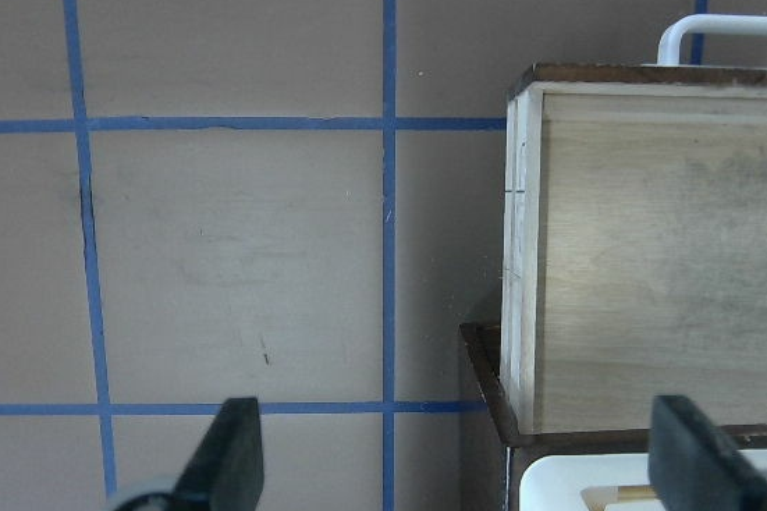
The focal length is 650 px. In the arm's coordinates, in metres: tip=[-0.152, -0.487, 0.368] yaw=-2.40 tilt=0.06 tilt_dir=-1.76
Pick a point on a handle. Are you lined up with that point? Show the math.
Handle: pixel (734, 24)
Where the gripper would land: (413, 214)
Offset right in the image ≈ 0.177 m
Offset up in the image ≈ 0.122 m
Image right, in the arm's axes = (cos(yaw), sin(yaw)) = (cos(-2.40), sin(-2.40)) = (-0.737, -0.675)
Image up, in the arm's axes = (-sin(yaw), cos(yaw)) = (0.675, -0.737)
Move = offset right × image right + offset up × image up = 0.177 × (-0.737, -0.675) + 0.122 × (0.675, -0.737) = (-0.048, -0.209) m
Goal = tip + move = (-0.152, -0.487) + (-0.048, -0.209) = (-0.200, -0.696) m
Distance to move = √((-0.048)² + (-0.209)²) = 0.214 m
Lined up (within 0.02 m)? 0.214 ≥ 0.02, so no
